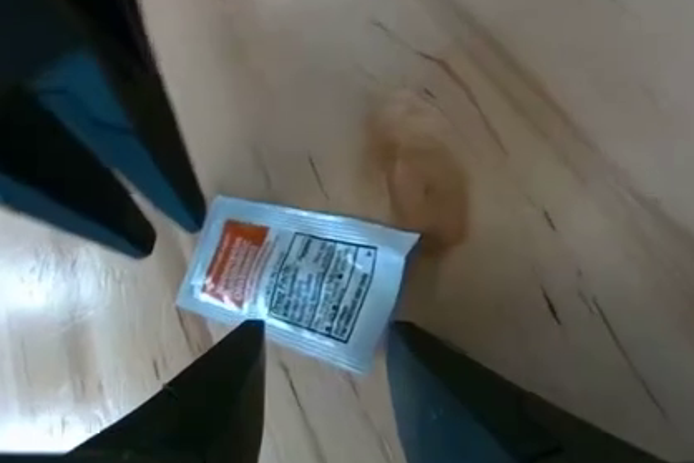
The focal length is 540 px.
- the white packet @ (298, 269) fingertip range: 1.9 cm
